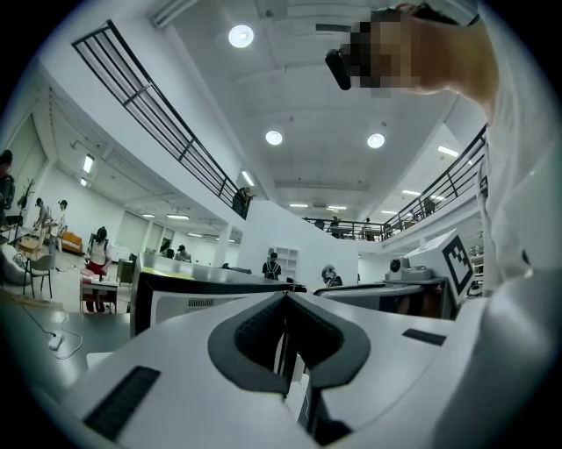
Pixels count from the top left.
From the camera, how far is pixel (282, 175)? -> 5.39 metres
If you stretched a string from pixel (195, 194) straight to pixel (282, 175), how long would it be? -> 3.71 metres
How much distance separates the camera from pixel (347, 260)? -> 3.73 metres
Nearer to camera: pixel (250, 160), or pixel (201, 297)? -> pixel (201, 297)
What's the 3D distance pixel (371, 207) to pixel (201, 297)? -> 7.10 metres
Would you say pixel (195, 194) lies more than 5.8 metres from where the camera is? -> no
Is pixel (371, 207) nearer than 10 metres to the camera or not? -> yes
